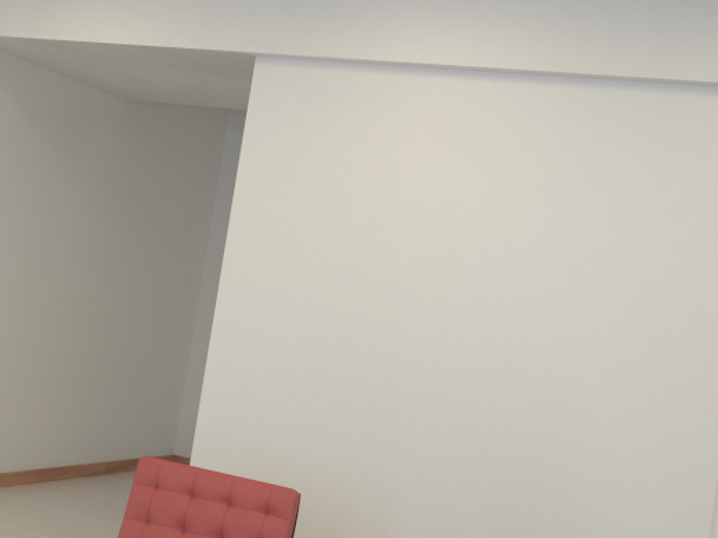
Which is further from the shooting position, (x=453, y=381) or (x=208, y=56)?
(x=208, y=56)

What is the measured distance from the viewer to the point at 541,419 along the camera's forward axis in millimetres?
5675

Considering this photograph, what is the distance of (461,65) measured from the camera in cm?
585

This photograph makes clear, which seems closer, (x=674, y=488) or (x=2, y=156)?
(x=674, y=488)

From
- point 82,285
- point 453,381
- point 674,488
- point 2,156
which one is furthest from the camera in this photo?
point 82,285

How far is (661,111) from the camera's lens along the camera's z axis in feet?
18.4

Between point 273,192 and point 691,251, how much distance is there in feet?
6.67

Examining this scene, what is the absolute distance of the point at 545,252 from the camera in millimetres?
5730

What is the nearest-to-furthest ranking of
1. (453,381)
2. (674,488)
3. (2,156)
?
1. (674,488)
2. (453,381)
3. (2,156)

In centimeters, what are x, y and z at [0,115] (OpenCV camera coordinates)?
(-223, -95, 742)

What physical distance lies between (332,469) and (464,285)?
110cm

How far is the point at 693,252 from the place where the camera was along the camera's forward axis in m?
5.51

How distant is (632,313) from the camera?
5576 mm

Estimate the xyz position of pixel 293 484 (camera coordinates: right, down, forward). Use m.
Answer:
(-0.32, 1.06, 6.06)

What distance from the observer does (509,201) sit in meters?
5.80

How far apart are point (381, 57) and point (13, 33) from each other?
2.24m

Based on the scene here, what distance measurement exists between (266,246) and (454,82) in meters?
1.25

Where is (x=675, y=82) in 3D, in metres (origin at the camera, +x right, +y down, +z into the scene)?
(1.39, -0.83, 5.56)

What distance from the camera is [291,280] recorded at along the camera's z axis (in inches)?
242

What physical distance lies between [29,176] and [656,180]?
13.4 ft

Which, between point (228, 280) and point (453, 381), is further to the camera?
point (228, 280)

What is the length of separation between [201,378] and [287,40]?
4.55 meters

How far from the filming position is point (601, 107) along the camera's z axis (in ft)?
18.7
